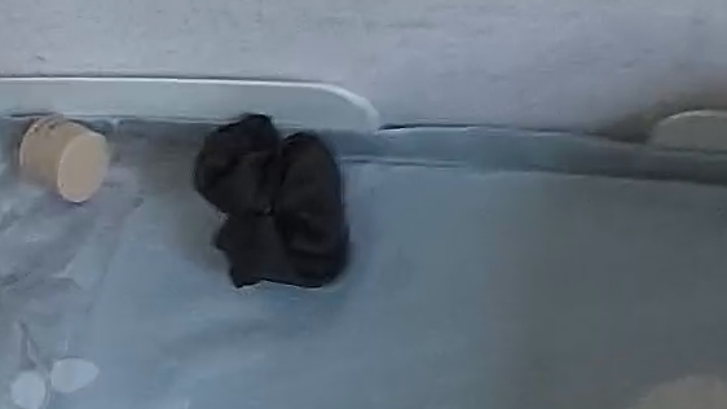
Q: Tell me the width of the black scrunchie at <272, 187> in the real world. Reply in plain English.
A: In reality, the black scrunchie at <272, 187> is 4.6 cm wide.
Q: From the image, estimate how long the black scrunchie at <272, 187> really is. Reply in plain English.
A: The longest visible dimension of the black scrunchie at <272, 187> is 6.7 cm.
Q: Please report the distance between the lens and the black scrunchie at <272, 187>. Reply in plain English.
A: The z-distance from the camera to the black scrunchie at <272, 187> is 27.9 cm.
